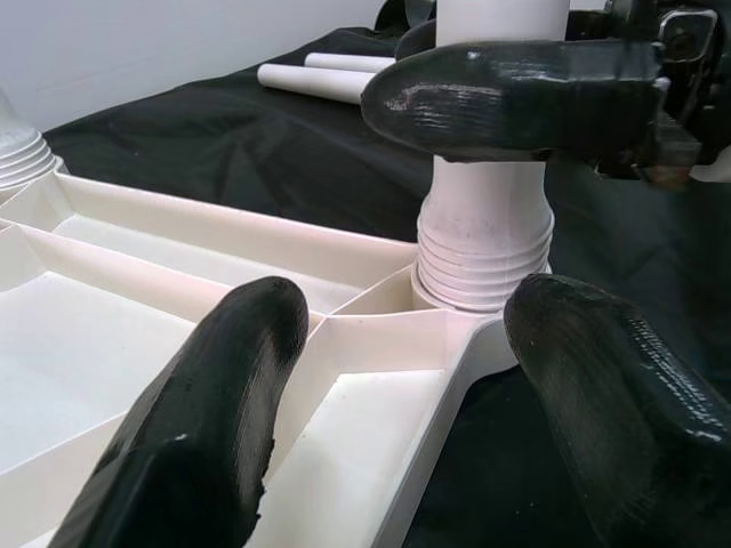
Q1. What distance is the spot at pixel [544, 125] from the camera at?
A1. 0.097 m

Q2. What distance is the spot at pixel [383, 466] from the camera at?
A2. 0.153 m

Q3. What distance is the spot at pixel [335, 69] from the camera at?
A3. 0.502 m

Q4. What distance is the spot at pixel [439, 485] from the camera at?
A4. 0.164 m

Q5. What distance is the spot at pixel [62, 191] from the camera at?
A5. 0.312 m

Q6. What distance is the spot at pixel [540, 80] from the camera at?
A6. 0.093 m

